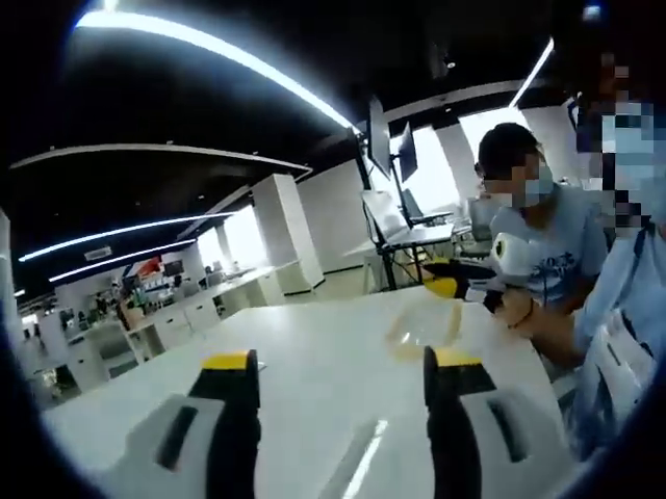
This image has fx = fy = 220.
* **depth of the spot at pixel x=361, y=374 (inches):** 14
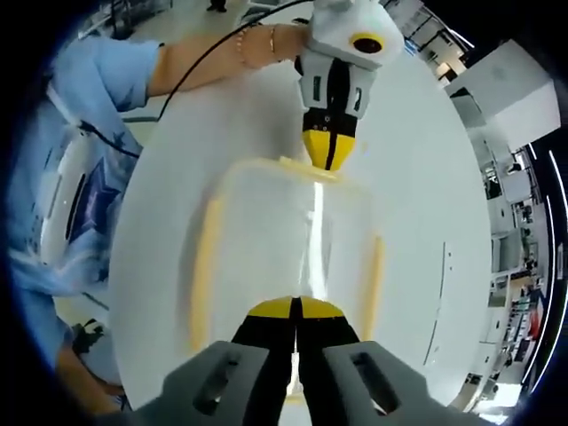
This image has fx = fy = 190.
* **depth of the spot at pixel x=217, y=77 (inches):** 8
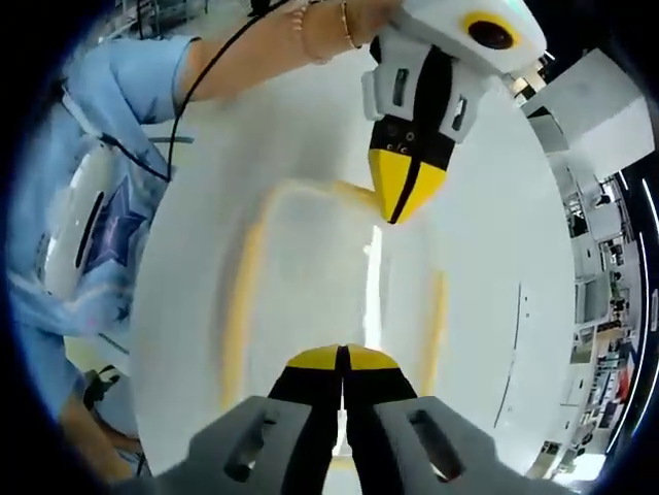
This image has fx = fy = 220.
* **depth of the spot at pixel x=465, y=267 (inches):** 11
